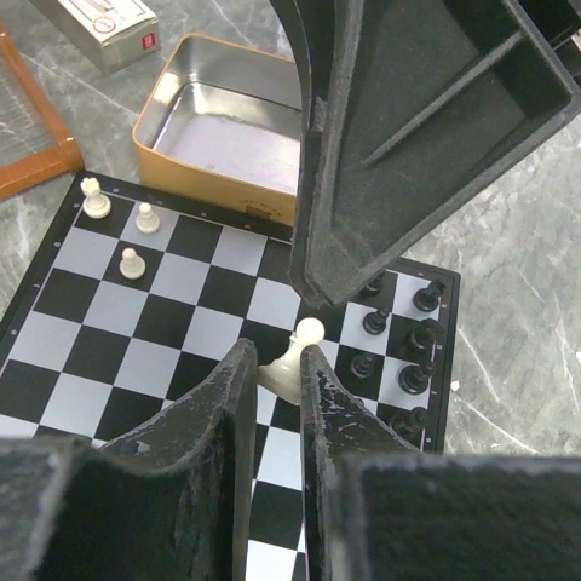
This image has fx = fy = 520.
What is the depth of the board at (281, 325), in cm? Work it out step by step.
True size ≈ 28.8 cm
Endpoints: (11, 303), (452, 340)
Size in the image = sqrt((452 - 11)^2 + (340 - 303)^2) = 443 px
Distance = focal length * true size / size in the image = 520 * 28.8 / 443 = 33.8 cm
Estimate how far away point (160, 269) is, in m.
0.345
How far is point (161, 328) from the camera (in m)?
0.329
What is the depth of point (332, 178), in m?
0.133
